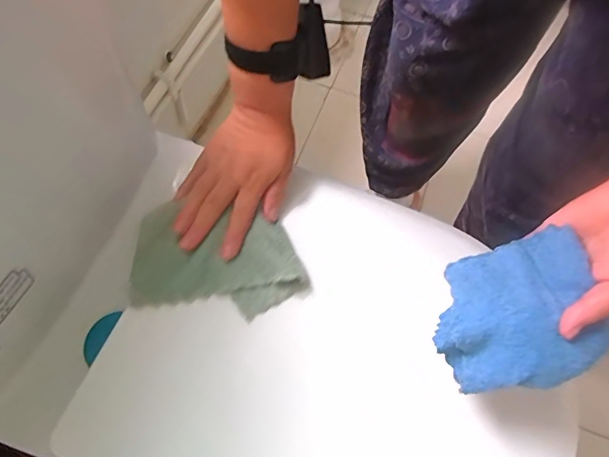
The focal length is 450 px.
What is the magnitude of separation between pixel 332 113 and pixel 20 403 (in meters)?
0.872

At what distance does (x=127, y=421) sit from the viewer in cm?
37.5

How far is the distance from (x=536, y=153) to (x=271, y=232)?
1.116 feet

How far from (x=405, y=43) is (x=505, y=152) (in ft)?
0.657

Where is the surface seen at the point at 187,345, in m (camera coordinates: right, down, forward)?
(-0.107, 0.107, 0.407)

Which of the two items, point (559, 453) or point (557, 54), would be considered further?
point (557, 54)

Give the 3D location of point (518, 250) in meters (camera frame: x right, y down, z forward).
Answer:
(0.175, 0.018, 0.364)

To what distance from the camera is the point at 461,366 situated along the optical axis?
14.22 inches

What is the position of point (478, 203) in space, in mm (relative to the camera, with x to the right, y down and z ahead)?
(263, -38, 673)

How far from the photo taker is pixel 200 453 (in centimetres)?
38.2

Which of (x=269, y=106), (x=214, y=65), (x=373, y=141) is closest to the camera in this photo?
(x=269, y=106)

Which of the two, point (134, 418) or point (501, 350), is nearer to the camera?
point (501, 350)

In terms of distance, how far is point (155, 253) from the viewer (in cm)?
42.0

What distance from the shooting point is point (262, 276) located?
42.5 centimetres

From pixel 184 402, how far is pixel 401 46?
18.38 inches

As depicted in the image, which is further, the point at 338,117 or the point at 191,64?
the point at 338,117

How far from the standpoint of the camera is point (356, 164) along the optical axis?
1.145 meters

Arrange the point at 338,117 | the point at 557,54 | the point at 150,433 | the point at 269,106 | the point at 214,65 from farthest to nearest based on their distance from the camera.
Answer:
the point at 338,117
the point at 214,65
the point at 557,54
the point at 269,106
the point at 150,433

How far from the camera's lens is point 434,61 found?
54.1 centimetres

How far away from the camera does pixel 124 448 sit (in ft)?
1.206

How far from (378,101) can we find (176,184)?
1.232ft

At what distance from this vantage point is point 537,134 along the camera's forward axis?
528 millimetres

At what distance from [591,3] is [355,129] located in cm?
70.9
